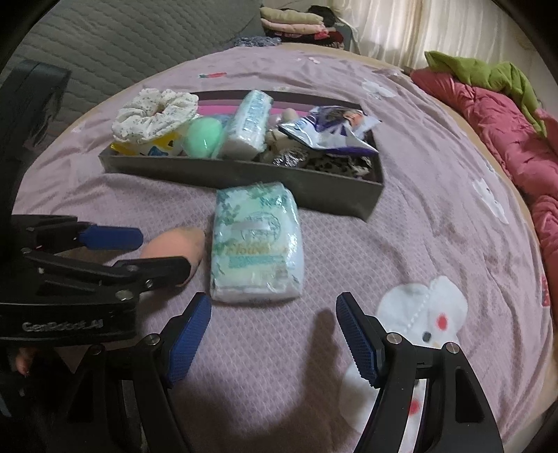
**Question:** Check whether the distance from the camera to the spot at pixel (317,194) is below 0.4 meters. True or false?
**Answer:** true

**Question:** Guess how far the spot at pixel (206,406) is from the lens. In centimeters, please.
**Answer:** 9.0 centimeters or so.

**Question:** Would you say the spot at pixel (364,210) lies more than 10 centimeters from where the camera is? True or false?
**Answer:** true

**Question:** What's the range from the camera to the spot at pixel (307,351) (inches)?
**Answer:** Approximately 4.4 inches.

